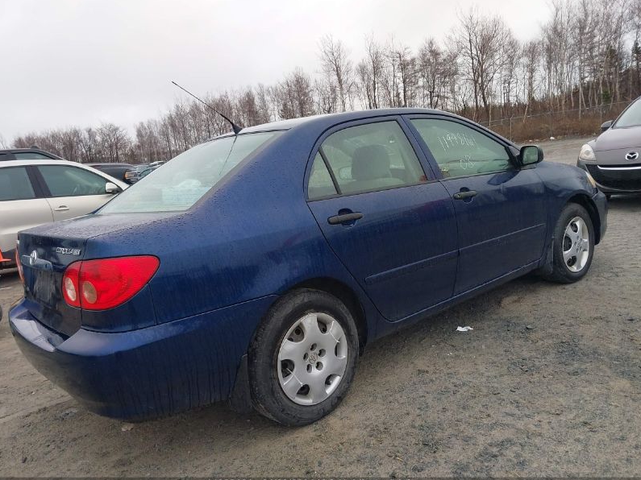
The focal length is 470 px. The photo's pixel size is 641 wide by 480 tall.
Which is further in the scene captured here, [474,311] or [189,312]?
[474,311]

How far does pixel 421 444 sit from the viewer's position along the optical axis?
221 cm

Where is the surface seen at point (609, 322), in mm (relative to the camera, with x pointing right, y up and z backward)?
(2010, -573, -3290)

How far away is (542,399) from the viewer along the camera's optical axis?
2.47m

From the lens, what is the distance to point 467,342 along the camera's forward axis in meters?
3.25

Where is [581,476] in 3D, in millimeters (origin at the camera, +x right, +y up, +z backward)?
(1058, -959, -1923)

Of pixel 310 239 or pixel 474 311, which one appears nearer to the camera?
pixel 310 239

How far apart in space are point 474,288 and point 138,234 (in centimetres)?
230

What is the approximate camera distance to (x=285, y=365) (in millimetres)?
2346

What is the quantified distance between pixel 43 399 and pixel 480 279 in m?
3.09

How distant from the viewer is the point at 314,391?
2442 millimetres

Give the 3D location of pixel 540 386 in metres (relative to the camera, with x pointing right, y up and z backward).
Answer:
(1.21, -0.81, -2.59)

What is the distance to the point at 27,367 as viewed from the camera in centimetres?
368

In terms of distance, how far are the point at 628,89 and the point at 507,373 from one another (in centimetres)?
5966

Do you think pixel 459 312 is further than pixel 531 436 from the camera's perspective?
Yes

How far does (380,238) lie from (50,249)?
1690 mm

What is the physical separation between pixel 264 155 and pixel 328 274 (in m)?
0.72

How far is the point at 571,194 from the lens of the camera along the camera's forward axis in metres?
4.05

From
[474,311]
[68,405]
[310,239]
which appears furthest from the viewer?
[474,311]

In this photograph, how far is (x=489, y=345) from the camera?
317 centimetres

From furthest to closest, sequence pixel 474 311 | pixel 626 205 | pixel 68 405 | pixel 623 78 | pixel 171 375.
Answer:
1. pixel 623 78
2. pixel 626 205
3. pixel 474 311
4. pixel 68 405
5. pixel 171 375

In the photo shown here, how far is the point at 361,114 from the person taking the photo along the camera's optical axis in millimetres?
3026

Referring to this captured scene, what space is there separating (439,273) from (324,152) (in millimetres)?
1066
